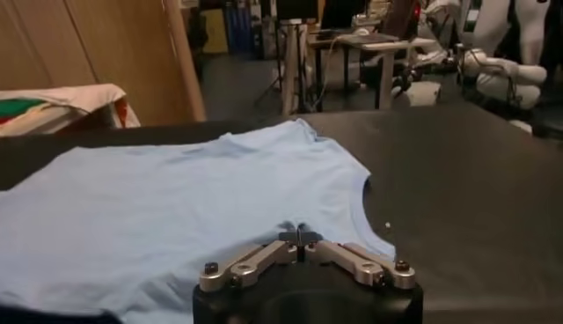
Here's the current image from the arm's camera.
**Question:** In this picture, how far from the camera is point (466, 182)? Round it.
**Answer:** ~15 inches.

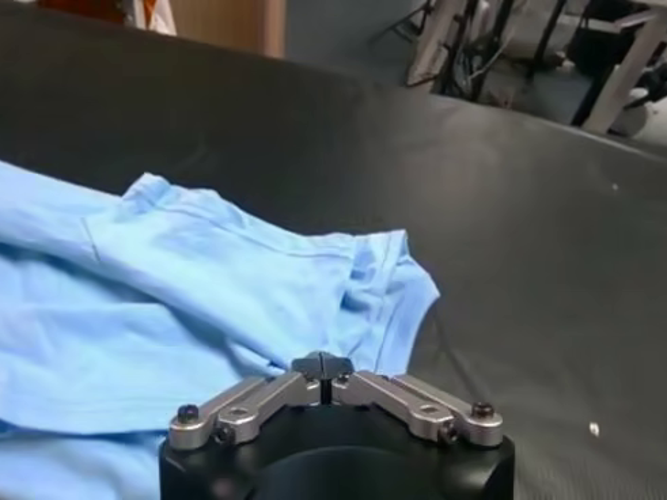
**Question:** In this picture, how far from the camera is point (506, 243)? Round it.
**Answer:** ~14 inches.

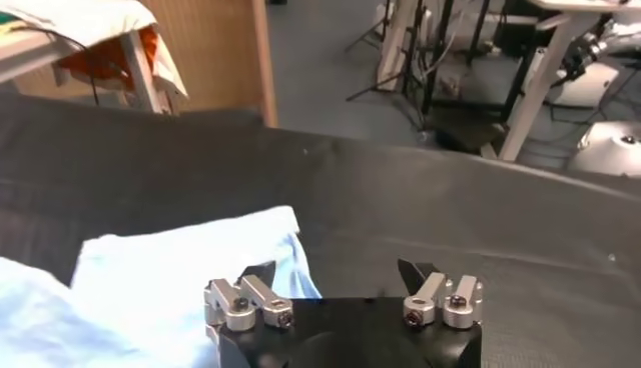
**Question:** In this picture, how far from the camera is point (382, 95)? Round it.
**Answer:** ~92 inches.

